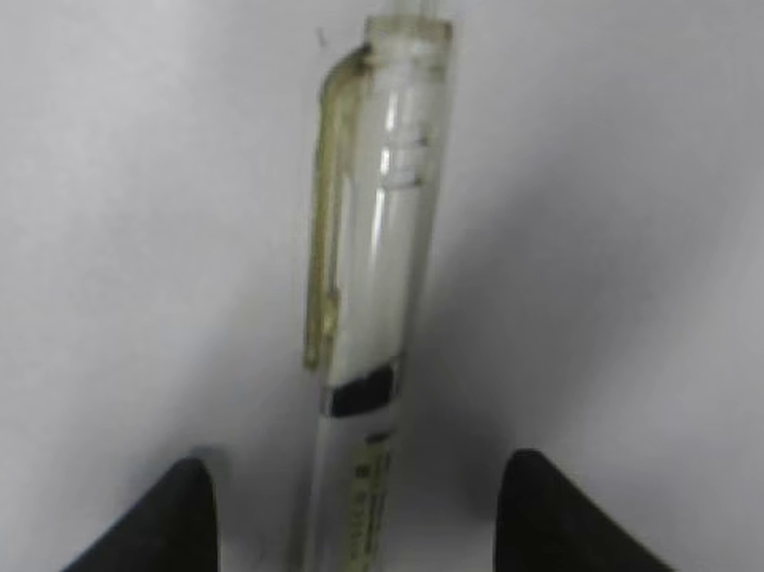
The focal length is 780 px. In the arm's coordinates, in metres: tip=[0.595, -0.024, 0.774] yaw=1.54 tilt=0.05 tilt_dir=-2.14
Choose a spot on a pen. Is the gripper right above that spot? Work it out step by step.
Pen: pixel (386, 91)
Going straight down, the gripper lands at: (359, 516)
Gap right in the image ~ 0.003 m
Gap up in the image ~ 0.063 m
Image right, in the arm's axes = (cos(yaw), sin(yaw)) = (cos(1.54), sin(1.54)) = (0.031, 1.000)
Image up, in the arm's axes = (-sin(yaw), cos(yaw)) = (-1.000, 0.031)
Move = gap right * image right + gap up * image up = 0.003 * (0.031, 1.000) + 0.063 * (-1.000, 0.031) = (-0.063, 0.005) m
Target = tip + move = (0.595, -0.024) + (-0.063, 0.005) = (0.532, -0.019) m
Length of the move = sqrt((-0.063)**2 + 0.005**2) = 0.063 m
Lined up (within 0.02 m)? 0.063 >= 0.02, so no
